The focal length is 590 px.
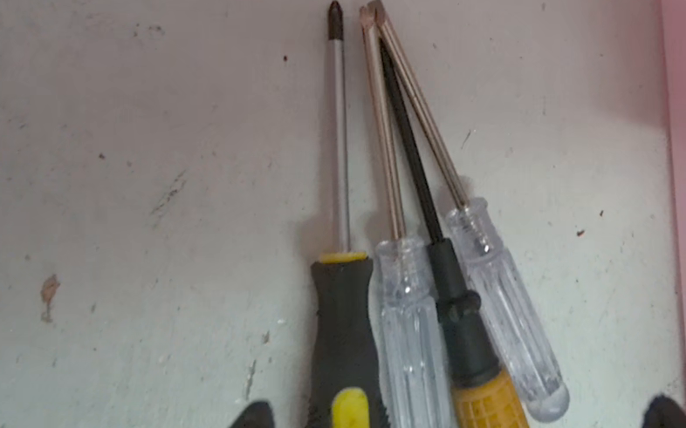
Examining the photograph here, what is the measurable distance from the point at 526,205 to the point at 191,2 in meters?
0.13

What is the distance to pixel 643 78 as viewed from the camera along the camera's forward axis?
0.22 meters

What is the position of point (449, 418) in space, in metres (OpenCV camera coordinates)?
(0.035, 0.059, 0.194)

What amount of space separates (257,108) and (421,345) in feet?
0.28

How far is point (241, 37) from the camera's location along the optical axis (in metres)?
0.18

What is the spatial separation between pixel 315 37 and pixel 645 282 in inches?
6.17

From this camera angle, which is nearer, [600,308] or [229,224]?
[229,224]

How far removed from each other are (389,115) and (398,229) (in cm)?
3.5

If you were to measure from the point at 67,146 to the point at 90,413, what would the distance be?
0.07 meters

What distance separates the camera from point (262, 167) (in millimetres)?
186

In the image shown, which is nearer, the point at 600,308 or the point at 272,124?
the point at 272,124

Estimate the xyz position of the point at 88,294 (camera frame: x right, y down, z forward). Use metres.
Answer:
(-0.065, 0.018, 0.176)

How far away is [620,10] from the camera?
0.22 meters

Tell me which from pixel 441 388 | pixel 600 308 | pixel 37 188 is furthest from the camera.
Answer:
pixel 600 308

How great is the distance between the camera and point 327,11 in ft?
0.62

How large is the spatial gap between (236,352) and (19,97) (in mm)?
87

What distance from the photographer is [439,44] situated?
199 millimetres

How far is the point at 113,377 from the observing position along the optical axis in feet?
0.58

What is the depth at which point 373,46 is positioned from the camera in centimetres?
18.9

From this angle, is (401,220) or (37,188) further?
(401,220)

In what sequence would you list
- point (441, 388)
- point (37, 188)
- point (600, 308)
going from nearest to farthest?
1. point (37, 188)
2. point (441, 388)
3. point (600, 308)

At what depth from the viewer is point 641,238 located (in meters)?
0.22

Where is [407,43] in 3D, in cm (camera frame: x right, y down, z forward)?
(2.2, -5.5, 19.6)
